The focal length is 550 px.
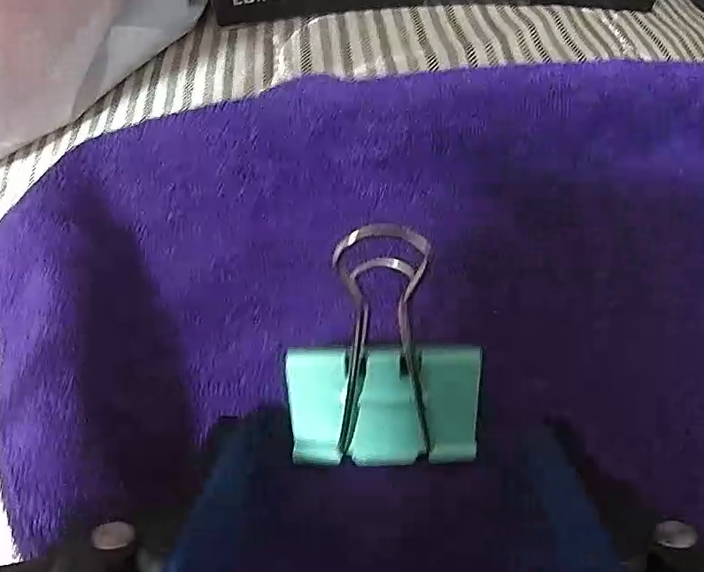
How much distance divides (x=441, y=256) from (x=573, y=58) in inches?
4.72

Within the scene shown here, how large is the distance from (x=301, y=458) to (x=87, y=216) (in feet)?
0.263

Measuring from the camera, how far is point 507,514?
4.42 inches

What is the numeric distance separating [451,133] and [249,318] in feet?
0.238

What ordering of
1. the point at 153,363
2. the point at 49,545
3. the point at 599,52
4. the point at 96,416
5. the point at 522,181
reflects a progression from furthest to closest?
the point at 599,52
the point at 522,181
the point at 153,363
the point at 96,416
the point at 49,545

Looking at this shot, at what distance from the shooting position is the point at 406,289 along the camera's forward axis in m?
0.138

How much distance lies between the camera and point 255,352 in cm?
13.5

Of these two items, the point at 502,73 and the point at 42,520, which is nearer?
the point at 42,520

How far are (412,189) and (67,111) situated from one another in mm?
138

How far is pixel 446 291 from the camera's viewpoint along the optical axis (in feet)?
0.462

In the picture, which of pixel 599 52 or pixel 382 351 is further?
pixel 599 52

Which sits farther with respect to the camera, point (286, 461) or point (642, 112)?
point (642, 112)

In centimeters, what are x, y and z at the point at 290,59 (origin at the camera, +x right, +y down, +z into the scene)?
(-2.5, -8.9, 20.2)

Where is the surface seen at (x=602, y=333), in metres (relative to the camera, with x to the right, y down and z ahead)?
(0.066, 0.013, 0.132)

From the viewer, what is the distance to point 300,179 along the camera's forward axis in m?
0.141

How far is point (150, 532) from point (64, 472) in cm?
3.1

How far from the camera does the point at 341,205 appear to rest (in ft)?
0.478

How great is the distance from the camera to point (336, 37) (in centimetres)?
20.7

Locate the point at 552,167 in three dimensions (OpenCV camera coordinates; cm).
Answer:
(5.8, -3.5, 14.9)

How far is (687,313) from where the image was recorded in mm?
133

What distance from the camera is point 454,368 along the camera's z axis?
111 millimetres

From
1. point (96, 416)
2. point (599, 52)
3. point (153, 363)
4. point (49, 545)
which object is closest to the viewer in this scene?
point (49, 545)

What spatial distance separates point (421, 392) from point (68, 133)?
172 millimetres
